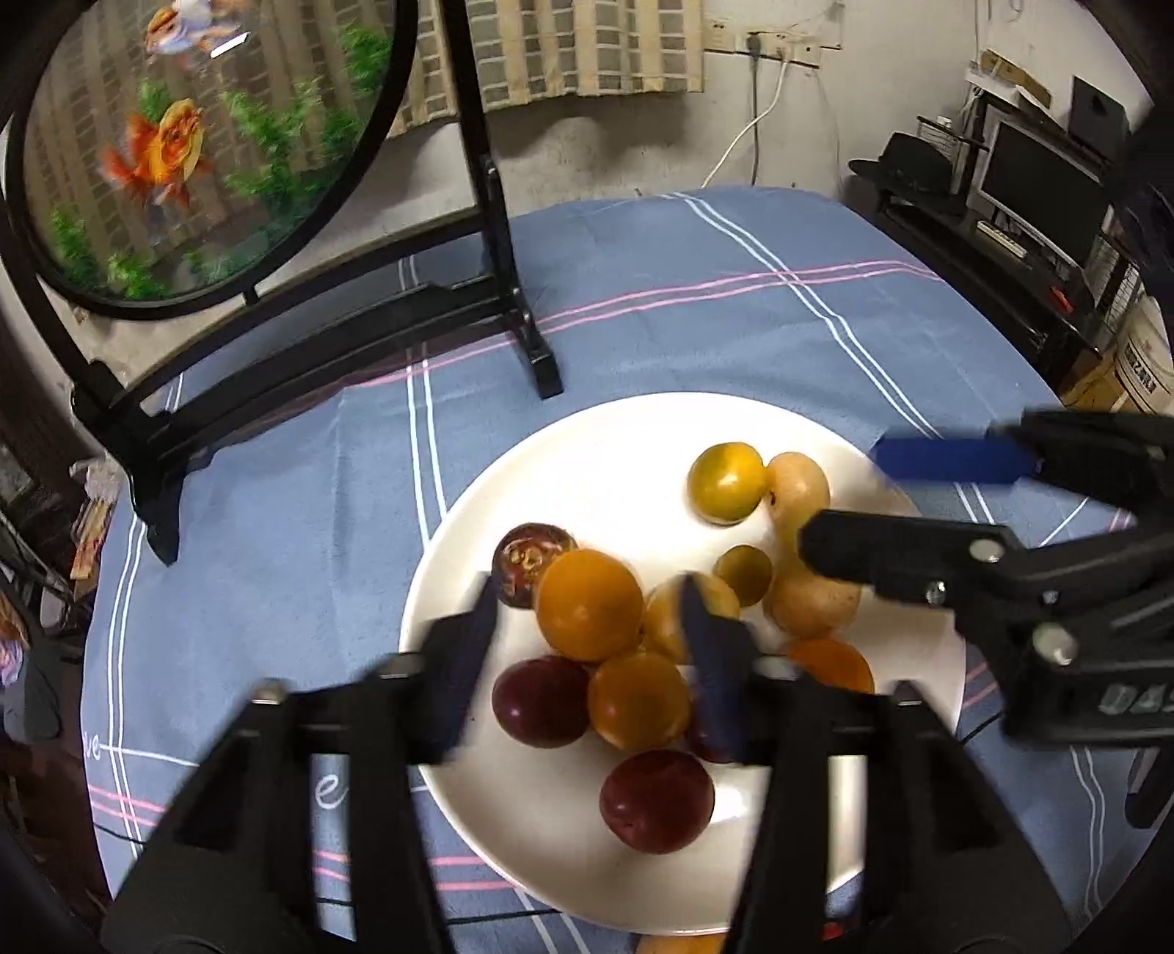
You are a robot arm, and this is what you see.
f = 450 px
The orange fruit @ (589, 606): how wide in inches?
approx. 1.7 inches
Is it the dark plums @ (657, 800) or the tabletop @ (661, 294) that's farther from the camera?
the tabletop
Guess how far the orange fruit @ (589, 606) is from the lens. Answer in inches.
approx. 6.4 inches
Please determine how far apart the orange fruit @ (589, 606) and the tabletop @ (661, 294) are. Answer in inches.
approx. 10.0 inches
